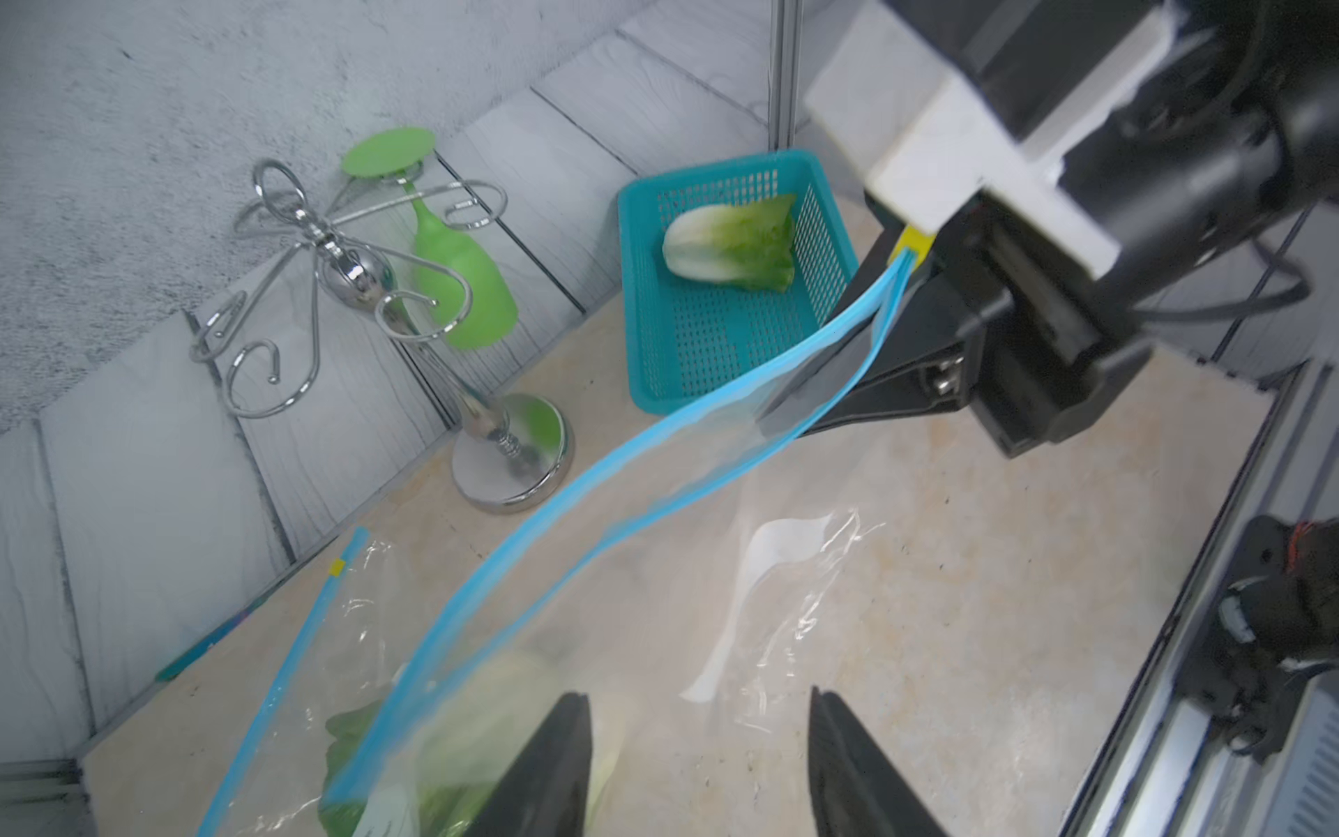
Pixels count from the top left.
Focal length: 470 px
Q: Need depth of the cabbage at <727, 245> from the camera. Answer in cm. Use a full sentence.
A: The distance from the camera to the cabbage at <727, 245> is 56.2 cm.
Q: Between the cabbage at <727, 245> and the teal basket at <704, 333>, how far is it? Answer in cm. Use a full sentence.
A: The segment joining the teal basket at <704, 333> and the cabbage at <727, 245> has a length of 10.2 cm.
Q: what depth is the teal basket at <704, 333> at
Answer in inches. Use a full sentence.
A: From where the picture was taken, the teal basket at <704, 333> is about 23.7 in away.
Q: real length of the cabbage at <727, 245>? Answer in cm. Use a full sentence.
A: Taking its longest dimension, the cabbage at <727, 245> measures about 15.8 cm.
